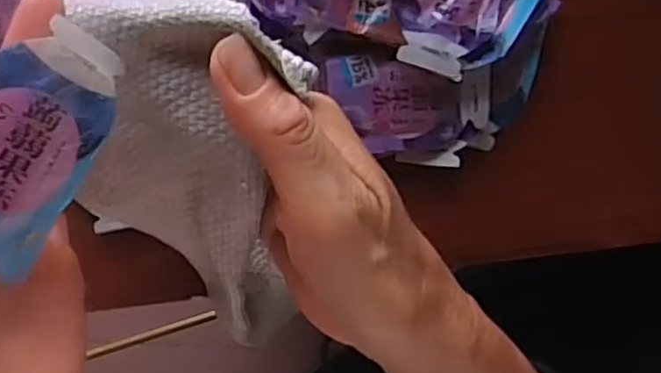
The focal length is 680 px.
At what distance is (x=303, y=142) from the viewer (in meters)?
0.19

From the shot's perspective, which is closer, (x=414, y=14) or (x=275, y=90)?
(x=275, y=90)

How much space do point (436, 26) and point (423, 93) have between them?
3.0 cm

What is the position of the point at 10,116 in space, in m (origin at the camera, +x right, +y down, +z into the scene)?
(-0.093, -0.021, 0.185)

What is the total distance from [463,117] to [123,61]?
18.3cm

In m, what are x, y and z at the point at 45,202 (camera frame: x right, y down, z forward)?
(-0.089, 0.005, 0.201)

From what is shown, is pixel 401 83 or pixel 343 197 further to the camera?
pixel 401 83

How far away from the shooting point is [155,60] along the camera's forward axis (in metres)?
0.20

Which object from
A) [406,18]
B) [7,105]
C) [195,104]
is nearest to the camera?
[7,105]

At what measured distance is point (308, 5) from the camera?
298mm

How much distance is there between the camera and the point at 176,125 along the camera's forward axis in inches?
8.29

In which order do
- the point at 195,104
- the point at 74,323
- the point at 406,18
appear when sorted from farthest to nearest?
the point at 406,18 > the point at 74,323 > the point at 195,104

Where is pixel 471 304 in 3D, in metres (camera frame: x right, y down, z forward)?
(0.046, 0.040, 0.243)

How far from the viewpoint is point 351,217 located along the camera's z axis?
0.654 ft

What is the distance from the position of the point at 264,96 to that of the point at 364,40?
0.14m

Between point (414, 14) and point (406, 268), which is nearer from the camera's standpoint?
point (406, 268)

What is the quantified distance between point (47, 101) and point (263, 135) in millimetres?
65

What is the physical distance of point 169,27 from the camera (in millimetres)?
194

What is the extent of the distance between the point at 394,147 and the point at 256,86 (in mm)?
144

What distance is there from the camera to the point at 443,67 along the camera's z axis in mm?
316

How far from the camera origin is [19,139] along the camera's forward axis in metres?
0.19

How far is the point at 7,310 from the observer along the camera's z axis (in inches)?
8.14

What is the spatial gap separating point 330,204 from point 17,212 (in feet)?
0.31
